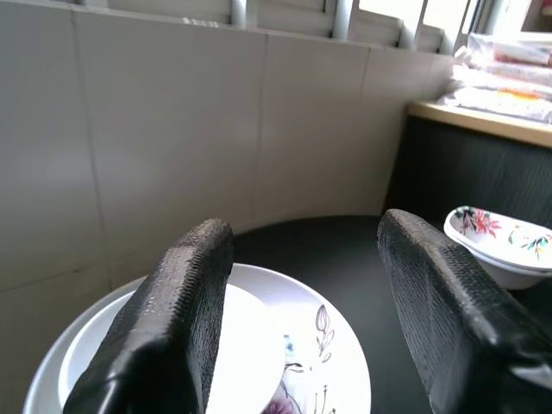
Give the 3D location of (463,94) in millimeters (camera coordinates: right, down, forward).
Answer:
(373, -212, 692)

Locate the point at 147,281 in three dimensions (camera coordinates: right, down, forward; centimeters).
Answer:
(-2.5, 1.6, 6.8)

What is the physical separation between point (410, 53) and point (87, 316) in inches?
22.97

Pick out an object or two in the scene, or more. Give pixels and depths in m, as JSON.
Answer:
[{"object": "counter", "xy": [483, 117], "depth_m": 0.589}]

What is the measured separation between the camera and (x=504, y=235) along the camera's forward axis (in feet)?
1.601

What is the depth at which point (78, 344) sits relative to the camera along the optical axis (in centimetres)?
22.6

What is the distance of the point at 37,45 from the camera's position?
26.2 centimetres

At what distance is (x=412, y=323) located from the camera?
7.9 centimetres

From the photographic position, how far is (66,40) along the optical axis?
272 mm

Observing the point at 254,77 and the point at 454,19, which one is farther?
the point at 454,19

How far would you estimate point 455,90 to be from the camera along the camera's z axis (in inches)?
28.48

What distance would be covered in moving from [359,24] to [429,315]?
0.588m

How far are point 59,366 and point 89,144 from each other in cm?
18.2

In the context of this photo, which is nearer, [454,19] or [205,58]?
[205,58]

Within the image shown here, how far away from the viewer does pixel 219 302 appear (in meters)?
0.083

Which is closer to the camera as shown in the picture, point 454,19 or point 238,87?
point 238,87

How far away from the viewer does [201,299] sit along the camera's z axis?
0.066 m

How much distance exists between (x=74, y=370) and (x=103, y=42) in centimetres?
24.8
